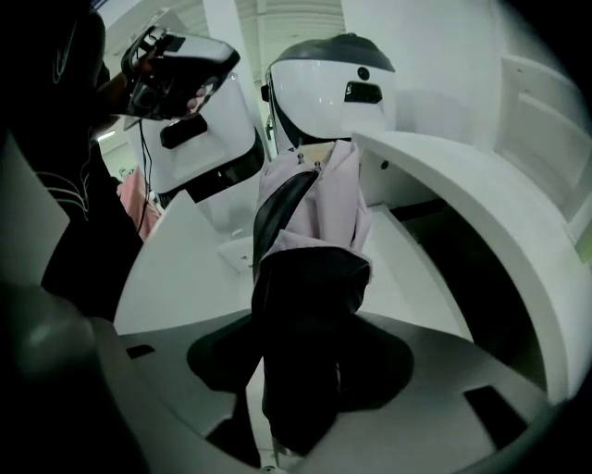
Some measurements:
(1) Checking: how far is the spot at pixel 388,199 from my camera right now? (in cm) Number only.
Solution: 25.2
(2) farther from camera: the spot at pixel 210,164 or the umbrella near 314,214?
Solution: spot at pixel 210,164
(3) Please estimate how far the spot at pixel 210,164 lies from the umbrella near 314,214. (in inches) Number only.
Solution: 20.3
